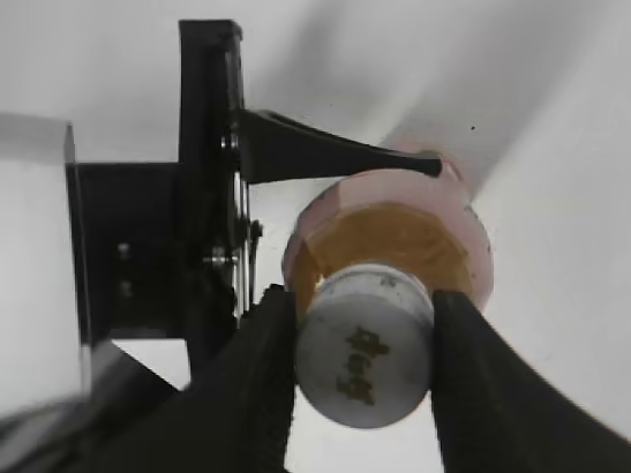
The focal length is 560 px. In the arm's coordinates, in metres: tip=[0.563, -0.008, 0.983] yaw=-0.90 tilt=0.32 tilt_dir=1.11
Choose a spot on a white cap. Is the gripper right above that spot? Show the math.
White cap: at (362, 344)
Going straight down, the gripper lands at: (366, 334)
Gap right in the picture ~ 0.002 m
Gap up in the picture ~ 0.005 m
Picture right, in the arm's axes = (cos(yaw), sin(yaw)) = (cos(-0.90), sin(-0.90)) = (0.622, -0.783)
Picture up, in the arm's axes = (-sin(yaw), cos(yaw)) = (0.783, 0.622)
Move = gap right * picture right + gap up * picture up = 0.002 * (0.622, -0.783) + 0.005 * (0.783, 0.622) = (0.005, 0.002) m
Goal = tip + move = (0.563, -0.008) + (0.005, 0.002) = (0.568, -0.006) m
Length of the move = sqrt(0.005**2 + 0.002**2) = 0.005 m
Lined up (within 0.02 m)? 0.005 < 0.02, so yes
